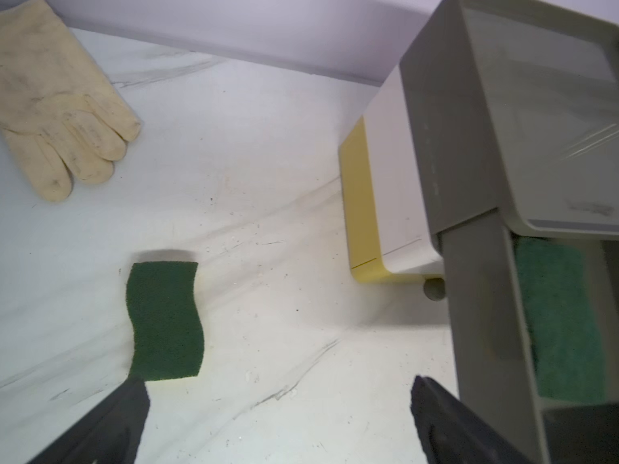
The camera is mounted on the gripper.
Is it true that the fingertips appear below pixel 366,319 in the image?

Yes.

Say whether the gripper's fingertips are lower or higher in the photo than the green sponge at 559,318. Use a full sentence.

The gripper's fingertips are lower in the photo.

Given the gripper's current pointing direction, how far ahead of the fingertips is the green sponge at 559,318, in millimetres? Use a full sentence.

In the gripper's forward direction, the gap from the tips to the green sponge at 559,318 measures 96 mm.

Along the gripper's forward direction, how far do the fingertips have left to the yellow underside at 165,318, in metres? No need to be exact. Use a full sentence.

Depth-wise, along the approach, the yellow underside at 165,318 lies in front of the fingers by 0.15 m.

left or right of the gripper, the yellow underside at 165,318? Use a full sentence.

Horizontally, the yellow underside at 165,318 is offset from the gripper to the left.

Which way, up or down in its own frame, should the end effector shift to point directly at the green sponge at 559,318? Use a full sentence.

For pointing at the green sponge at 559,318, the required vertical shift in the tool frame is down.

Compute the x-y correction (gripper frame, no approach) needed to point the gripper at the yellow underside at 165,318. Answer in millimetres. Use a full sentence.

Aligning the claw with the yellow underside at 165,318 in the gripper's frame takes 120 mm to the left and 107 mm down.

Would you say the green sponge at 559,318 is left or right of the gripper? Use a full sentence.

The lateral correction needed for the green sponge at 559,318 is to the right.

